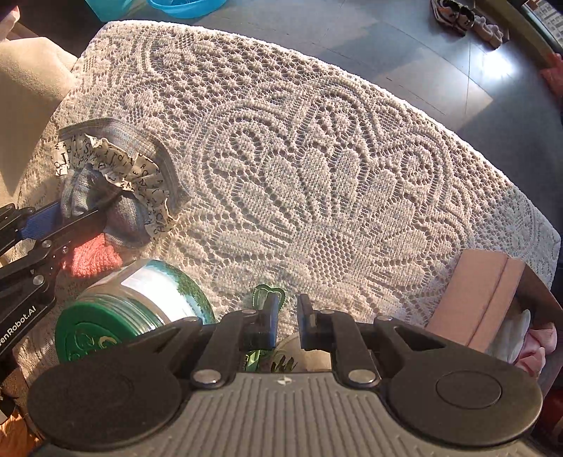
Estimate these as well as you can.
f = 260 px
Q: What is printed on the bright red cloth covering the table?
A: The cloth is cream, with a lacy pattern.
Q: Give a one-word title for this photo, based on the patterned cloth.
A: Lace
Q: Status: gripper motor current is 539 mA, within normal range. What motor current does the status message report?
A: The gripper motor current is reported as 539 mA.
Q: Checking: how far is the spot at pixel <444, 134> from my camera right now? Round it. Reply in plain English.
A: 23 centimetres, roughly.
Q: Tell me the distance from the viewpoint to the pink box located at <486, 299>. Round it. Reply in plain English.
A: Maybe 17 centimetres.
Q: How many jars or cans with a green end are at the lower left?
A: Just one.
Q: how far is it the pink box located at <486, 299> to the spot at pixel <87, 232>
Round it. Reply in plain English.
A: Just about 32 centimetres.
Q: Is the spot at pixel <362, 282> at less than 12 centimetres from the camera? Return a boolean.
A: False
